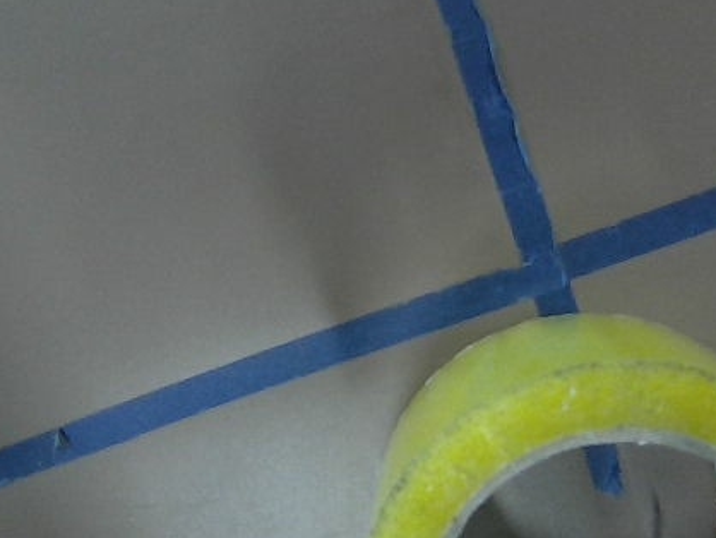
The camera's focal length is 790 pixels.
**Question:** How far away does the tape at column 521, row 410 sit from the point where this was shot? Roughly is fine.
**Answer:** 16 centimetres

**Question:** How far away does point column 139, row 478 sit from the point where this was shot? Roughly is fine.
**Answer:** 21 centimetres

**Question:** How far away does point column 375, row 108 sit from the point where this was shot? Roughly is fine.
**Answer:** 20 centimetres

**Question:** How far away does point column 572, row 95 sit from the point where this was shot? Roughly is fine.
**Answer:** 19 centimetres

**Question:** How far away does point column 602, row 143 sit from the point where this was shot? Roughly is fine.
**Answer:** 19 centimetres

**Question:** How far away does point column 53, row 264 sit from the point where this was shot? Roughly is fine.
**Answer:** 21 centimetres

